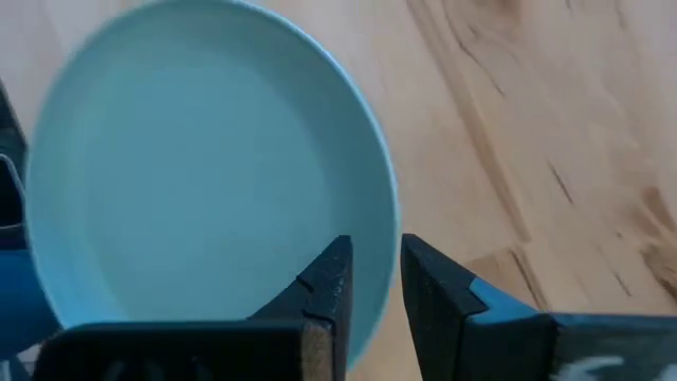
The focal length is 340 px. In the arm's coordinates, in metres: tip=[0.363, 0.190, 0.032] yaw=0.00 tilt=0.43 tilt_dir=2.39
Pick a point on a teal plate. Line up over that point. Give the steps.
Teal plate: pixel (209, 162)
Spot straight below the gripper: (393, 234)
Gap right in the image ~ -0.090 m
Gap up in the image ~ 0.028 m
Image right, in the arm's axes = (cos(yaw), sin(yaw)) = (cos(0.00), sin(0.00)) = (1.000, 0.000)
Image up, in the arm's axes = (-sin(yaw), cos(yaw)) = (0.000, 1.000)
Move = gap right * image right + gap up * image up = -0.090 * (1.000, 0.000) + 0.028 * (0.000, 1.000) = (-0.090, 0.028) m
Goal = tip + move = (0.363, 0.190) + (-0.090, 0.028) = (0.273, 0.218) m
Length of the move = sqrt((-0.090)**2 + 0.028**2) = 0.094 m
Lined up to begin with (within 0.02 m)? 0.094 >= 0.02, so no
